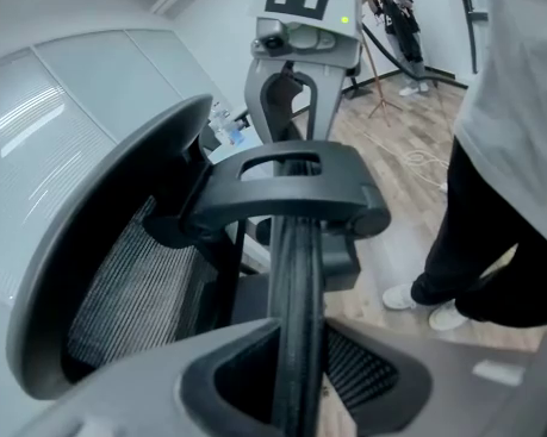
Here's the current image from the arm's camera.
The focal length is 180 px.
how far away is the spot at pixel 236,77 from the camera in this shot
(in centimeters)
Roughly 274.3 centimeters.
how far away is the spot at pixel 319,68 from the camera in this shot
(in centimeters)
Roughly 14.4 centimeters.
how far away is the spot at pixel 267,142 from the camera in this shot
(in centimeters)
Roughly 19.7 centimeters.
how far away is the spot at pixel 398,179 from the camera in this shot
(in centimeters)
Roughly 123.7 centimeters.
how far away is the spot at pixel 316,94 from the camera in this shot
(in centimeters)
Roughly 15.9 centimeters.
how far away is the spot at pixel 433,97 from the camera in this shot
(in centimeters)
Roughly 158.7 centimeters.
